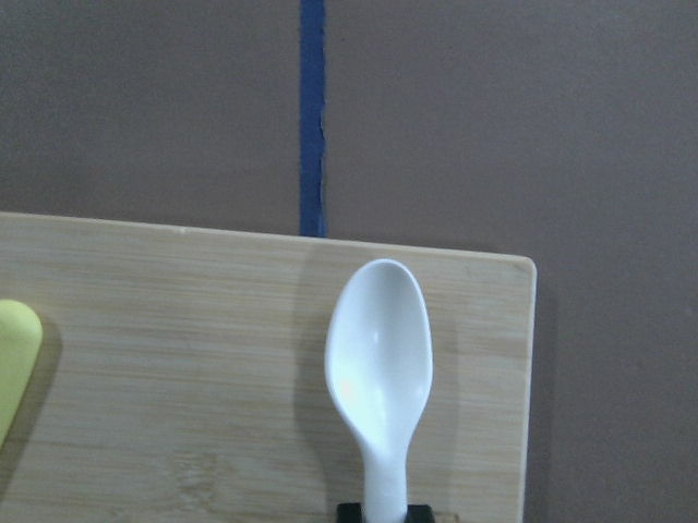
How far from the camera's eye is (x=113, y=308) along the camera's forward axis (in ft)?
0.54

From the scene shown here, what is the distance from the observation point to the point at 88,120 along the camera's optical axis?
0.19 m

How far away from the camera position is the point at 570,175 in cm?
19.0

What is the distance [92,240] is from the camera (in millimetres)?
166

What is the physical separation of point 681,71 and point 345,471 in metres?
0.19

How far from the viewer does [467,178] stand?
0.19 metres

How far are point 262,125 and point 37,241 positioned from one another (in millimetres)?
85

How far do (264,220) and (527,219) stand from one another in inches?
3.81

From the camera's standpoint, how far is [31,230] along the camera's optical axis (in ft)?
0.54

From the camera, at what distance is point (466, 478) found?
0.16m

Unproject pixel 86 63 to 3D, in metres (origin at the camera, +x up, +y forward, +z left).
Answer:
(0.075, 0.188, 0.098)

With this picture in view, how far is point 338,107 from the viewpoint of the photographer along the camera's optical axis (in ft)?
0.62

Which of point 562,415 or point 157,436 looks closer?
point 157,436

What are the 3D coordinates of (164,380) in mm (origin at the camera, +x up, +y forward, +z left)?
(-37, 163, 60)

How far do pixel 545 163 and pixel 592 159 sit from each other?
1.8 centimetres

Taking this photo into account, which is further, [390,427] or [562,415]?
[562,415]

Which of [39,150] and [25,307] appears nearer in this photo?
[25,307]

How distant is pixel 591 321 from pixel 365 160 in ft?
0.33

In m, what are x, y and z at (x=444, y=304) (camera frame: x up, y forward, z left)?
(-0.013, 0.168, -0.031)

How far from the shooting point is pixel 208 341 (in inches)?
6.49

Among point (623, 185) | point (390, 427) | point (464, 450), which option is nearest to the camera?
point (390, 427)

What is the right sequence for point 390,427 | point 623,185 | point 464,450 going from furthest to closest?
point 623,185
point 464,450
point 390,427

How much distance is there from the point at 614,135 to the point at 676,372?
0.09 metres
